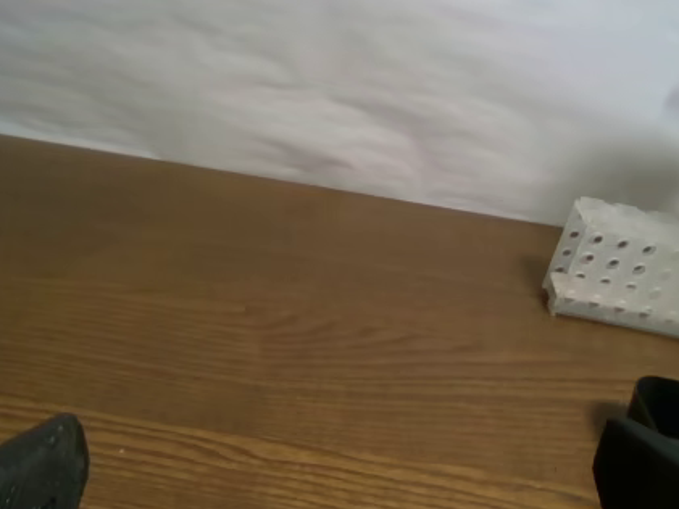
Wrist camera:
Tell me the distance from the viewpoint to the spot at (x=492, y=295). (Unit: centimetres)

48.2 centimetres

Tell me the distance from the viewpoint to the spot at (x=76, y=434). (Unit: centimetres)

9.5 centimetres

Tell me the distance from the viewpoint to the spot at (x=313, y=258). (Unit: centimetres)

49.1 centimetres

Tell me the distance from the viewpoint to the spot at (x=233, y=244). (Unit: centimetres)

49.4 centimetres

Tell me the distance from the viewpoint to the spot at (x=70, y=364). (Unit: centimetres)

33.5 centimetres

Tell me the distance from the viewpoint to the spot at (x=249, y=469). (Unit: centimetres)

28.8 centimetres

